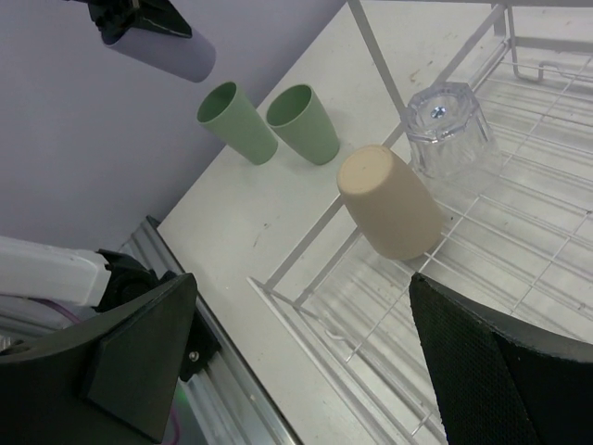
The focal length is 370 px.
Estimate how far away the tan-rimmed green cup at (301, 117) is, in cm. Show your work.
True size ≈ 11.8 cm
Edge pixels: (279, 95), (337, 153)
Size in pixels = √((337 - 279)² + (153 - 95)²) = 82 px
Distance = focal length × true size / size in pixels = 370 × 11.8 / 82 = 53.2 cm
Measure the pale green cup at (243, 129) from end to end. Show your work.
True size ≈ 14.3 cm
Edge pixels: (208, 94), (270, 156)
Size in pixels = √((270 - 208)² + (156 - 94)²) = 88 px
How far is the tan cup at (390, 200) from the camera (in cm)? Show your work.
True size ≈ 6.7 cm
Edge pixels: (357, 223), (421, 181)
Size in pixels = √((421 - 357)² + (223 - 181)²) = 77 px
Distance = focal length × true size / size in pixels = 370 × 6.7 / 77 = 32.2 cm
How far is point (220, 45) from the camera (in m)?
0.699
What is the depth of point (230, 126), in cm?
56.1
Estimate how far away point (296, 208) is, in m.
0.549
